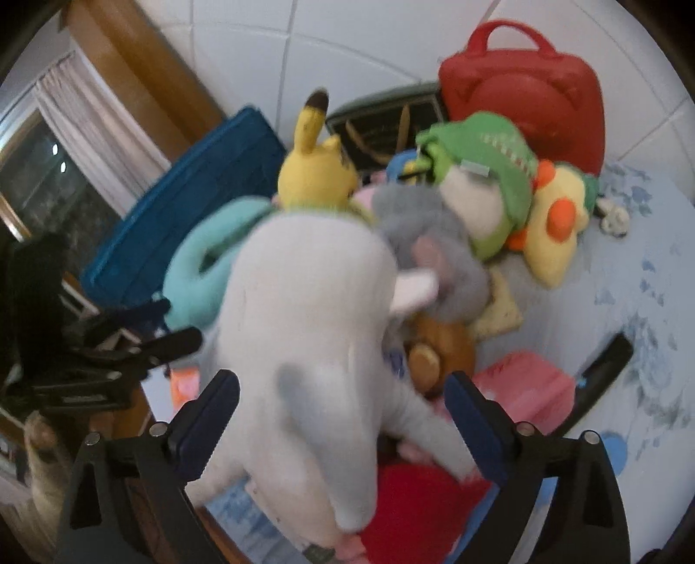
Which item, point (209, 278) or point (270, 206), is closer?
point (209, 278)

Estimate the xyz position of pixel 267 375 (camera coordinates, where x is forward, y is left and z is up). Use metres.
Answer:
(0.140, 0.041, -0.044)

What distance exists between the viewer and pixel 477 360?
26.4 cm

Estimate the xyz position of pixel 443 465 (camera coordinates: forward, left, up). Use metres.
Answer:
(0.159, -0.074, -0.124)

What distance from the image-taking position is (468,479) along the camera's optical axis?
14.2 cm

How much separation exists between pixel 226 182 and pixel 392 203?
16.77 inches

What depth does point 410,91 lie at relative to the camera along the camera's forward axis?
403mm

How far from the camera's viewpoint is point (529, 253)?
0.857ft

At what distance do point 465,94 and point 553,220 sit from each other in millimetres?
273

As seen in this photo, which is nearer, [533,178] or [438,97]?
[533,178]

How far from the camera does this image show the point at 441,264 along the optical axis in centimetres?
20.1

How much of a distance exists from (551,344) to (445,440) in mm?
175

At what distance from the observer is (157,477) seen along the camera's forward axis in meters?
0.046

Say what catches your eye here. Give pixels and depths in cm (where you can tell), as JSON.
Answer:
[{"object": "pink box", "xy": [526, 391], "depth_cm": 15.6}, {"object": "orange-spotted yellow plush", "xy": [556, 226], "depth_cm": 20.7}, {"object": "black remote", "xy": [604, 373]}, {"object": "blue-patterned tablecloth", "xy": [643, 278]}]

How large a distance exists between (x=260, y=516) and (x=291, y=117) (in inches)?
38.27

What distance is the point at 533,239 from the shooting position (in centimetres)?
24.7

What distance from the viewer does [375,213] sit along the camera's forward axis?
11.50 inches
